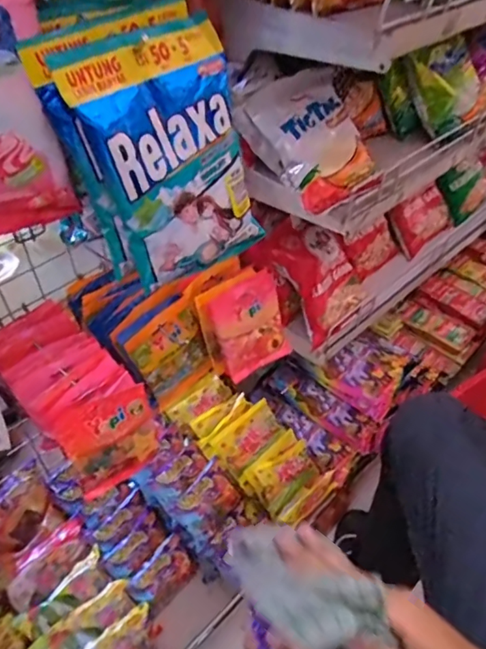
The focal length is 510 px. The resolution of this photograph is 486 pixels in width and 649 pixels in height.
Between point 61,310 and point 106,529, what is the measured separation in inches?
14.29

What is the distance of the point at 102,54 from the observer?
355 millimetres

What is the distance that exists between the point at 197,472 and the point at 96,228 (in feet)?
1.591

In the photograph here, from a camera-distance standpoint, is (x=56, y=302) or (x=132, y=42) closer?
(x=132, y=42)

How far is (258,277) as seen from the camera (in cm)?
70.1

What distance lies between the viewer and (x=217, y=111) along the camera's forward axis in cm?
40.5

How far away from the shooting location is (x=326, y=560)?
0.372 metres

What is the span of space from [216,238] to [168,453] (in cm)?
49.3

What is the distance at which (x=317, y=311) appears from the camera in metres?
0.769

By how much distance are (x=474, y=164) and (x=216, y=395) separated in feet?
2.228

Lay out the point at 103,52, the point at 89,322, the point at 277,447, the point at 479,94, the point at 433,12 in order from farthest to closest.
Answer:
the point at 277,447 → the point at 479,94 → the point at 89,322 → the point at 433,12 → the point at 103,52

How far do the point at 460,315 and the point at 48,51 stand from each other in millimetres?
1027

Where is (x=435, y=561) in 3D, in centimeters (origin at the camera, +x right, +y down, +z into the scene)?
(19.8, 24.3, 52.0)

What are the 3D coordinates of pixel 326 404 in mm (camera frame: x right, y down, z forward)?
(154, 148, 935)

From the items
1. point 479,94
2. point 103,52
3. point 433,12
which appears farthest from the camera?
point 479,94

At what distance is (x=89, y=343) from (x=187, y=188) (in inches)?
11.81

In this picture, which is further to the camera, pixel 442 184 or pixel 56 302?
pixel 442 184

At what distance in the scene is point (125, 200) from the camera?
0.392 meters

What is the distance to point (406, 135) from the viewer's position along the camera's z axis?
75.9cm

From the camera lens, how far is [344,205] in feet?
2.052

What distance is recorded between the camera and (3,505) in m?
0.794

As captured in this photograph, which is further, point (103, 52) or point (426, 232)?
point (426, 232)

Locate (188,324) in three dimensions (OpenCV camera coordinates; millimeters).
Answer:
(-75, 0, 695)
